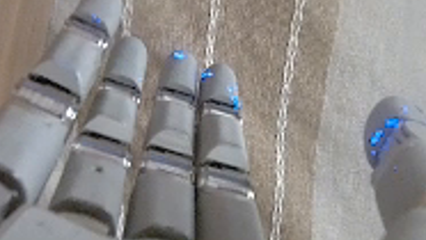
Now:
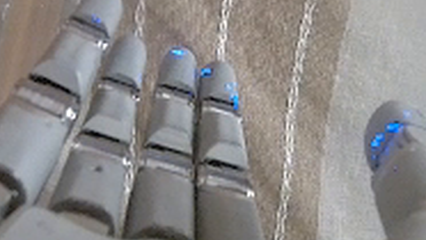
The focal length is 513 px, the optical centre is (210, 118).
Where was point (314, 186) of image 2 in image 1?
[307, 208]
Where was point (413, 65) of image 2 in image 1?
[401, 82]
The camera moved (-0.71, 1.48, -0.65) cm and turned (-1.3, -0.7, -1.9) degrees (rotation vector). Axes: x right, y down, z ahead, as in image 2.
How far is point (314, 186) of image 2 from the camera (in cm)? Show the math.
Same point in image 1: (307, 208)
Lens distortion: small, but non-square pixels can throw off triangulation
Estimated depth ≈ 67.3 cm
